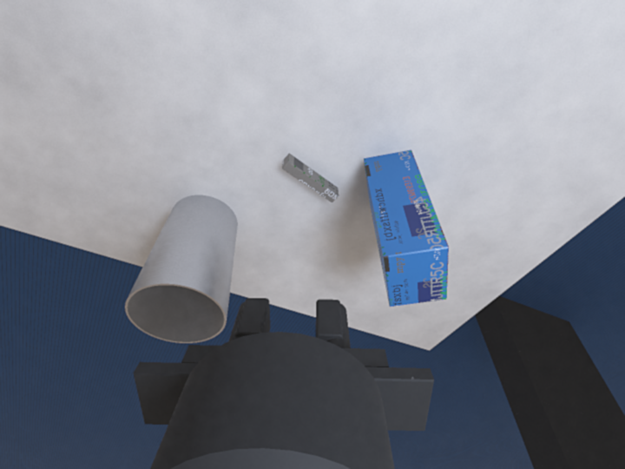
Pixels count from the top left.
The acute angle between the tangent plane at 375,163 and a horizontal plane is 90°.
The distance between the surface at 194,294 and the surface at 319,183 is 6 inches.
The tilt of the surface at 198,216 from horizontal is 87°.
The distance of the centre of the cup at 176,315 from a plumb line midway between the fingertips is 6 inches.
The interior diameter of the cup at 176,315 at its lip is 3 inches.
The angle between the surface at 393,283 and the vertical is 90°.
